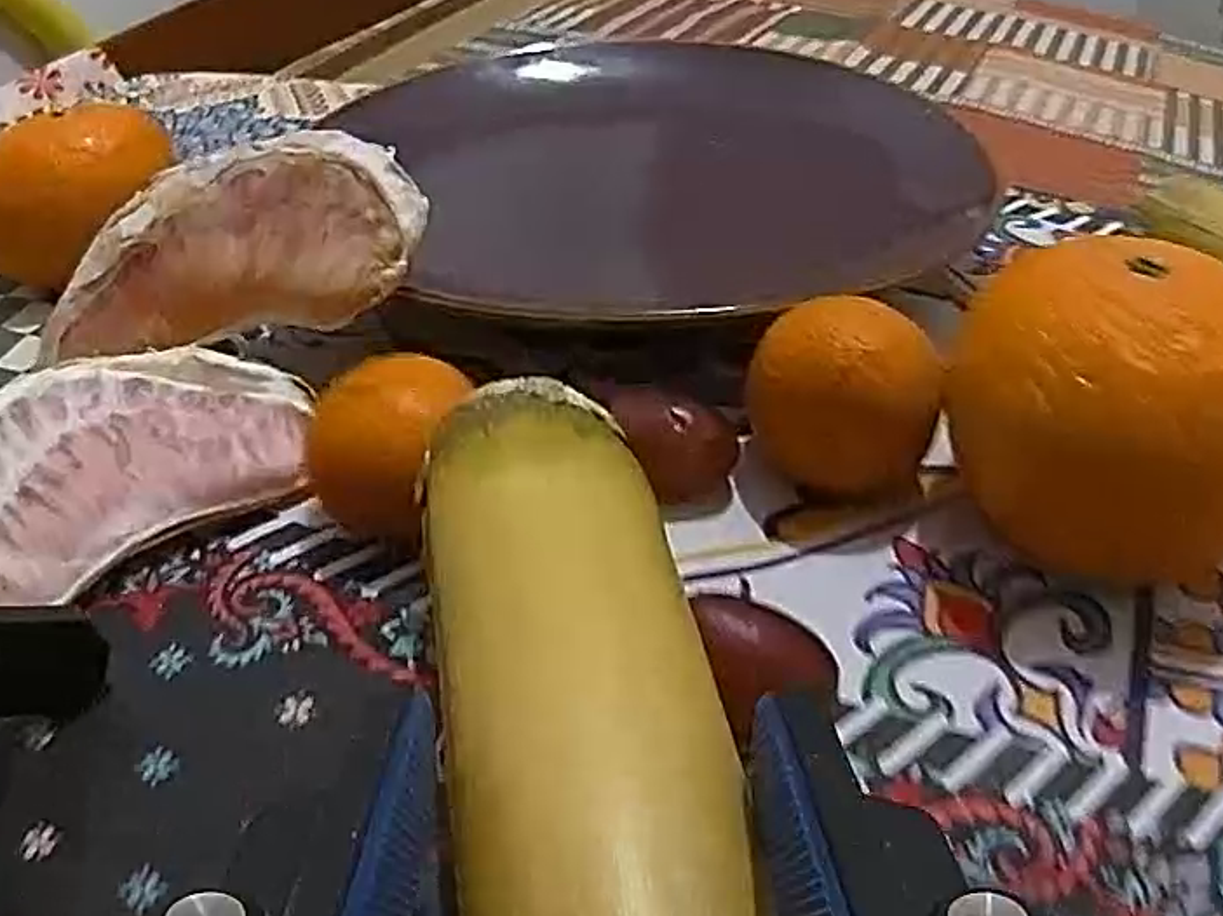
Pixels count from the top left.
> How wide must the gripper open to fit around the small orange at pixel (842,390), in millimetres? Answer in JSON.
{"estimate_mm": 35}
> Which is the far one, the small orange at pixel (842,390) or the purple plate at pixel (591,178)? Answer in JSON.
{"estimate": "purple plate"}
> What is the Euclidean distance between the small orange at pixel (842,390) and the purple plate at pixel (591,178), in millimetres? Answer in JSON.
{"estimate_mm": 140}
